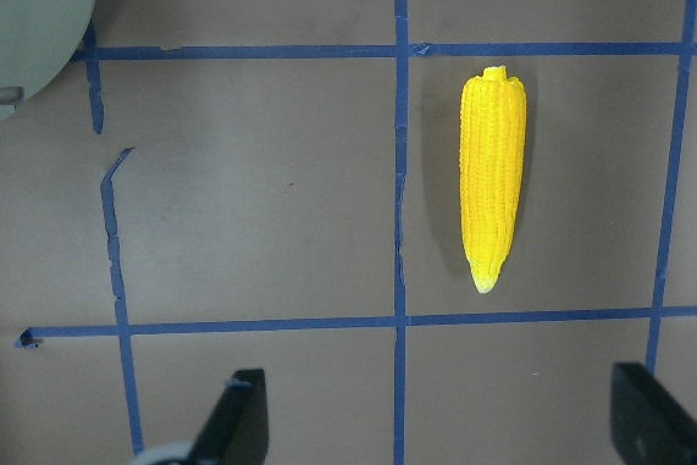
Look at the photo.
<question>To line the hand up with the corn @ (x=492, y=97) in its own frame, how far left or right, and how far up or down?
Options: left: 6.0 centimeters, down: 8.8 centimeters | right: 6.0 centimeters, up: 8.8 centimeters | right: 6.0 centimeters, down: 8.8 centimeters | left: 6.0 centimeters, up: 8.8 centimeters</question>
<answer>right: 6.0 centimeters, up: 8.8 centimeters</answer>
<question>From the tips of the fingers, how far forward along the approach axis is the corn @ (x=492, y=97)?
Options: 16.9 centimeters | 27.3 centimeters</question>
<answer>27.3 centimeters</answer>
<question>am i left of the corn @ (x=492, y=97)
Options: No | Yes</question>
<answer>Yes</answer>
